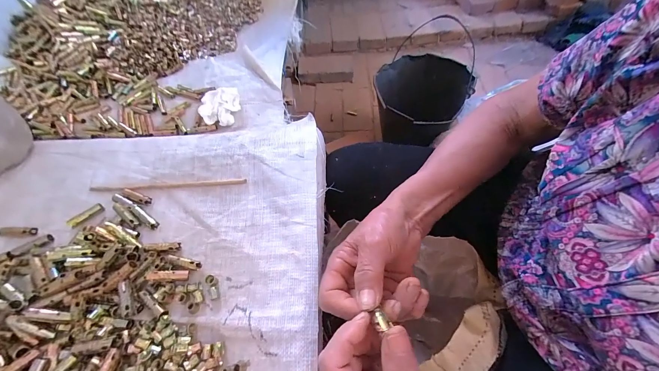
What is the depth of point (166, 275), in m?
0.30
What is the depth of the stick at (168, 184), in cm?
37.9
